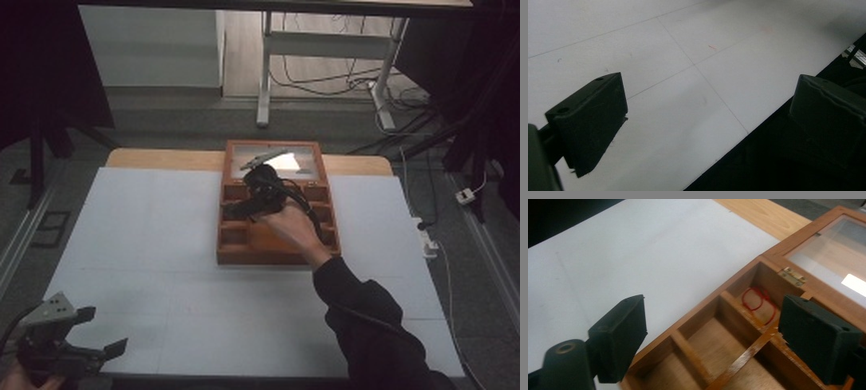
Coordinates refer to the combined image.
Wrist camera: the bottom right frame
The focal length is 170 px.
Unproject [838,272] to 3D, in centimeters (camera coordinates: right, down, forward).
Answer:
(19.7, -3.0, 23.9)

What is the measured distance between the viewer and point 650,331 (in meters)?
0.22

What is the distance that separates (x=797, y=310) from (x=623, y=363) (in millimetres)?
81

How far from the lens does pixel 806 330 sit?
0.249 feet

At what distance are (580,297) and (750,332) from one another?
24.8cm

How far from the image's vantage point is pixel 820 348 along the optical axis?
0.226ft

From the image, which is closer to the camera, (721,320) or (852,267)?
(721,320)

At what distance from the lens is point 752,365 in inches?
7.31

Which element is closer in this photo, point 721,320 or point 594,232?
point 721,320

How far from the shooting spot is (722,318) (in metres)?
0.21

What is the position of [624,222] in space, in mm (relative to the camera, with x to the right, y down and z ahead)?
(-140, -140, 336)

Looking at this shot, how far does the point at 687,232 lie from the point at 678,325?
0.20 metres

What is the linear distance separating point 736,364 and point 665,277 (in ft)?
0.54

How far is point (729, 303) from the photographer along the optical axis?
6.79 inches

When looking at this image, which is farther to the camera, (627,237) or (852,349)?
(627,237)

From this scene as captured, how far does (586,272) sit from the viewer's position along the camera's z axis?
28.3 centimetres

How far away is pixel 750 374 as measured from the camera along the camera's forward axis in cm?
18.2

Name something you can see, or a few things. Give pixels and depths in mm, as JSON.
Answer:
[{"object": "brass hinge", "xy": [792, 274], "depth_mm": 180}, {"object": "box", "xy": [695, 318], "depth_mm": 180}]
